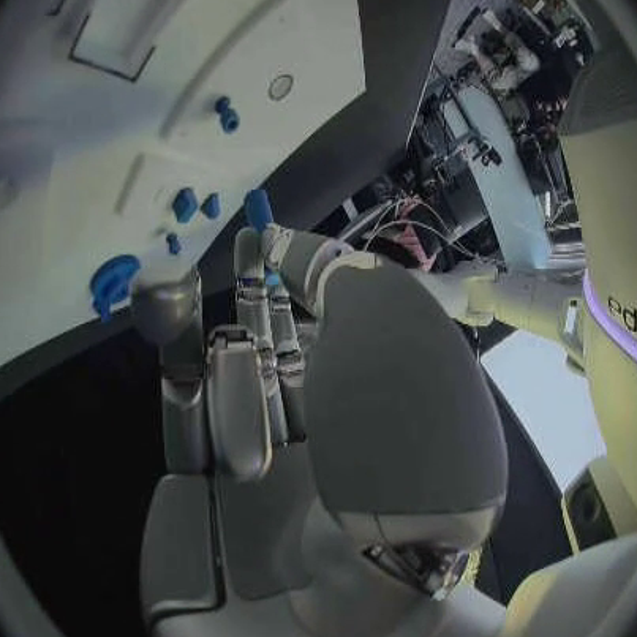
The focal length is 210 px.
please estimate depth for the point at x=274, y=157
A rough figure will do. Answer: 224 mm.
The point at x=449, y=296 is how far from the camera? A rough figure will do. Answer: 375 mm.
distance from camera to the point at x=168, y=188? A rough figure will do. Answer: 146 mm.
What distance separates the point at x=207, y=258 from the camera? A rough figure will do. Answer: 344 mm.
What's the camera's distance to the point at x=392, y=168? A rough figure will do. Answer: 582 mm.
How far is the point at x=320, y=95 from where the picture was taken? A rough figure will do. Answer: 172 mm.
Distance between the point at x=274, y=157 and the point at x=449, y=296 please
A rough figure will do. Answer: 369 mm.
